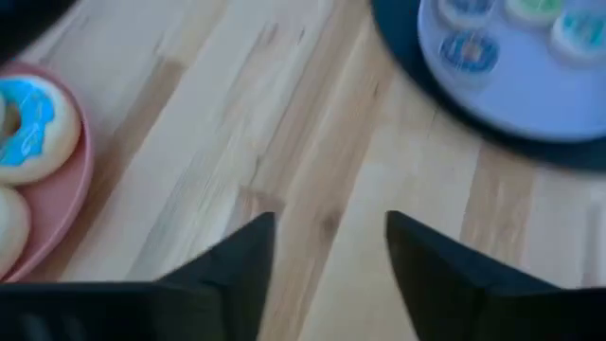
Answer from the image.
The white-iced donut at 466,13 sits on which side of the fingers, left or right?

right

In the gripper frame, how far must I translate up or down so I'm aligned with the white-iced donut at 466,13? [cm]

up 9.7 centimeters

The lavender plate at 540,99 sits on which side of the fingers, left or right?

right

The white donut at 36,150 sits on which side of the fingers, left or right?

left

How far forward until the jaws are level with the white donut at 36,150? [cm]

11.0 centimeters

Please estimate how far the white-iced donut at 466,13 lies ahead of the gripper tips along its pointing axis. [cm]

20.9 centimeters

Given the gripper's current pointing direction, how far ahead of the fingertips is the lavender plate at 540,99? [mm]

170 millimeters

